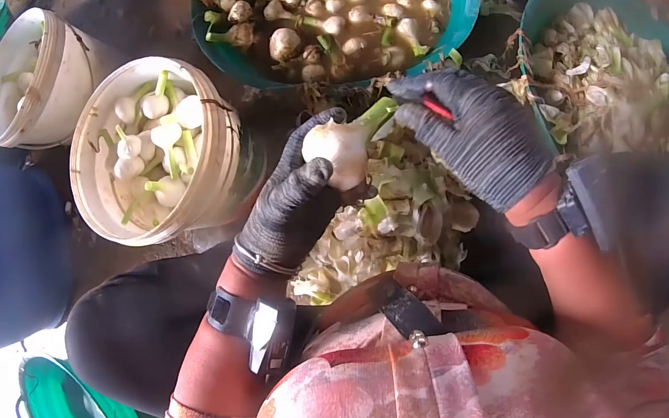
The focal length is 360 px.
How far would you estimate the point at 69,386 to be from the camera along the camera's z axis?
2.886 ft

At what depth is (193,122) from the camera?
534 mm

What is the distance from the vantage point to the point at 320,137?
0.953 ft

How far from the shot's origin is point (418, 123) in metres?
0.269

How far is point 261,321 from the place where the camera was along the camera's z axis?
27.6 centimetres

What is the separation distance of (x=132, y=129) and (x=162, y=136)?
0.089m

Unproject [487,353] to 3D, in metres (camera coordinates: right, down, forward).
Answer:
(0.101, 0.092, 0.204)

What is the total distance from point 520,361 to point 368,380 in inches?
4.02

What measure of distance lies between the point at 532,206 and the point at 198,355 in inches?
12.37

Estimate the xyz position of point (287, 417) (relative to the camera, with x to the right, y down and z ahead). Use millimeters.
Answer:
(-31, 132, 197)

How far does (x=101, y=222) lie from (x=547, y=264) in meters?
0.607

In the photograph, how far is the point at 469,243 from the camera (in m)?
0.611

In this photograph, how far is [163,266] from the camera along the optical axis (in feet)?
1.328

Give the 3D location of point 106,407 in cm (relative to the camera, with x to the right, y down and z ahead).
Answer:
(-61.1, 50.1, 68.4)

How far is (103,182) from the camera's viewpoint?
1.783 feet

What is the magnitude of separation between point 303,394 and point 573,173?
9.44 inches

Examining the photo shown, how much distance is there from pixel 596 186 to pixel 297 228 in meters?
0.244

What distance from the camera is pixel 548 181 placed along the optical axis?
23.9cm
